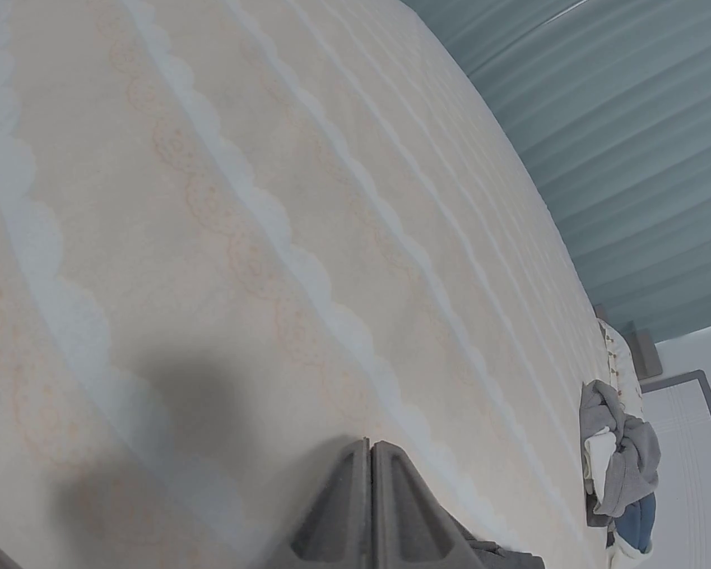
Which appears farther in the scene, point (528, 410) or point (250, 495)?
point (528, 410)

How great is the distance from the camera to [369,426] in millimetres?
109

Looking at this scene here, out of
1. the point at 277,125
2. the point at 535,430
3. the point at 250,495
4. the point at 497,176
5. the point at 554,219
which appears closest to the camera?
the point at 250,495

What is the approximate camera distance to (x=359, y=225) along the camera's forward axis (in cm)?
15.0

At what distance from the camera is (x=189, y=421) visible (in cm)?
7.1

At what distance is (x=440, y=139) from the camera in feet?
0.990

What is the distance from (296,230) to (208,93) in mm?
80

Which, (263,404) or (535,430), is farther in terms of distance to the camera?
(535,430)

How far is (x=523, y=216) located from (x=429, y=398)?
475mm

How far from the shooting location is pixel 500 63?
98.2cm

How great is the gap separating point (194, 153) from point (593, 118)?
4.808 ft

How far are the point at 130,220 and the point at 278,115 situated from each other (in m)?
0.098

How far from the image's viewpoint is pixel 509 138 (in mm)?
1127

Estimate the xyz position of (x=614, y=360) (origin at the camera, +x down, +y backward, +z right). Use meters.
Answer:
(0.278, -0.845, 0.985)

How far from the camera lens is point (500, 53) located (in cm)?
95.9

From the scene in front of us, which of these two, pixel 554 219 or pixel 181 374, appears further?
pixel 554 219

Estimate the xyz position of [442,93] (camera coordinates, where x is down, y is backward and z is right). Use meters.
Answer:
(-0.319, -0.422, 0.140)

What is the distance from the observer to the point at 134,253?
0.077m

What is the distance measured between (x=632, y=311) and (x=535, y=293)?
1469 millimetres

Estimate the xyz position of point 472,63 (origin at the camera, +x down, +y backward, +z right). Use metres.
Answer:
(-0.970, -1.038, 0.494)

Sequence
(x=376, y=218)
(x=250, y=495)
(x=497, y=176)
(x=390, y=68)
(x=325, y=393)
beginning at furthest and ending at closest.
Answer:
(x=497, y=176) > (x=390, y=68) > (x=376, y=218) > (x=325, y=393) > (x=250, y=495)

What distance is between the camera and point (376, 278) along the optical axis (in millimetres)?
144

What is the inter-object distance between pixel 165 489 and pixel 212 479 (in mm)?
14
